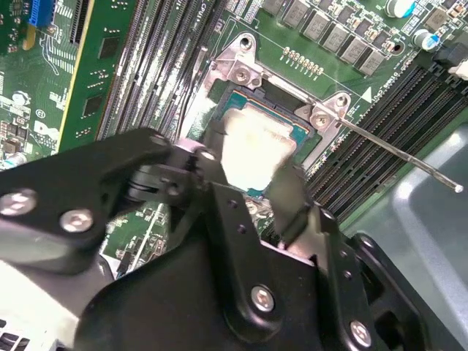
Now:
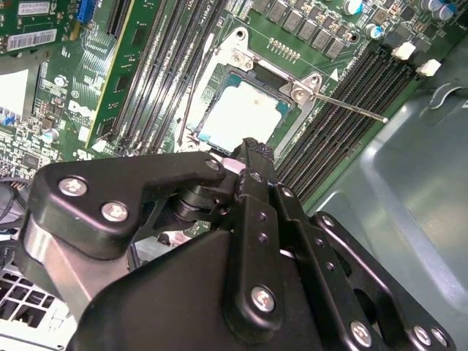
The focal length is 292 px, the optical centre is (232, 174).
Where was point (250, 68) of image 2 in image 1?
[258, 85]
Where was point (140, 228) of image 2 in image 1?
on the gripper
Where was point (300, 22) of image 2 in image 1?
[326, 27]
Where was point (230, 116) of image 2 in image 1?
[232, 145]
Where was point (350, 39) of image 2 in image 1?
[392, 50]
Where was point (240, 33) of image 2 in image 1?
[245, 40]
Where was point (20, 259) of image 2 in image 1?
out of view
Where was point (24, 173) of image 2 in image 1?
out of view
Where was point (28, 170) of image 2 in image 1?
out of view
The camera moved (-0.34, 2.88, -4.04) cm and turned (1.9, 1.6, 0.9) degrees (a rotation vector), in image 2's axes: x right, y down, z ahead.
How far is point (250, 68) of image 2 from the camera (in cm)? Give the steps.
In image 1: (258, 85)
Lens distortion: small
With the camera's turn undone = (258, 85) rotated by (-1.9, -1.6, -0.9) degrees = (248, 95)
Disparity in y = 95 - 68 = 27 px
Pixels from centre = 95 - 174 = -79 px
Depth = (focal length * move down - pixels from centre * move ahead) / disparity = (292 * 2.88 - (-79) * (-4.04)) / 27 = (840.96 - 319.16) / 27 = 521.8 / 27 = 19.3 cm
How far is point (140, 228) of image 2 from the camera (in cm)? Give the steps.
In image 1: it moves with the camera, so can't triangulate
Depth by eye ≈ 9.2 cm
